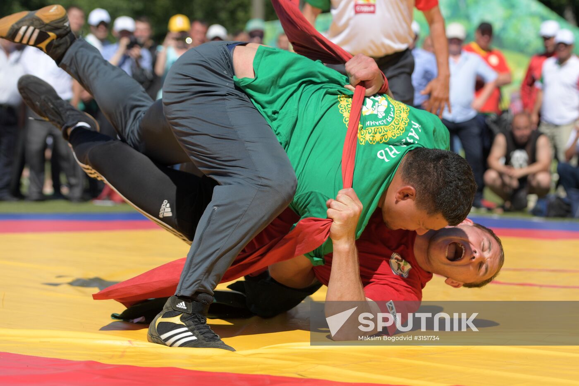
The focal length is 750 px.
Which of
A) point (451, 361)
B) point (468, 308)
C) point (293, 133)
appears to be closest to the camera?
point (451, 361)

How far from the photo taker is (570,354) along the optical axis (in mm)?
2582

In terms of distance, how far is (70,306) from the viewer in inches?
132

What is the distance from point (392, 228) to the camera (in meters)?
3.03

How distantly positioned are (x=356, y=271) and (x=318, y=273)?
0.37 meters

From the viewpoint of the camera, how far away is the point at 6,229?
622cm

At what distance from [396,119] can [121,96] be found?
1.35m

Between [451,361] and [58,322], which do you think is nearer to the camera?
[451,361]

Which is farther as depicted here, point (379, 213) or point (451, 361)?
point (379, 213)

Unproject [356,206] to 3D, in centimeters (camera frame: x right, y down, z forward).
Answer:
(24, 5, 274)

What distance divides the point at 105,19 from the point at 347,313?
779 cm

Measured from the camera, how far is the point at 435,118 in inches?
128

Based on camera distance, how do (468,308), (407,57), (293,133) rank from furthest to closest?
1. (407,57)
2. (468,308)
3. (293,133)

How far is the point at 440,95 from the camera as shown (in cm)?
431

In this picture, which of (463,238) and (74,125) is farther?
(74,125)

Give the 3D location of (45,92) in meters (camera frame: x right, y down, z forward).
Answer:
(-1.26, -0.52, 3.88)

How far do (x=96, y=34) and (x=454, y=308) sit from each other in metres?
7.55

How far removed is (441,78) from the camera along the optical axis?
4.32m

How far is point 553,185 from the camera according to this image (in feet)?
43.0

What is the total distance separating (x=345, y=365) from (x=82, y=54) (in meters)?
2.16

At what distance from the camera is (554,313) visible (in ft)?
11.0

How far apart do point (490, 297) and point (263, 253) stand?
1.46 meters

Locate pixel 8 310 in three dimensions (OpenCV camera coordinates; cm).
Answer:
(-119, 50, 318)
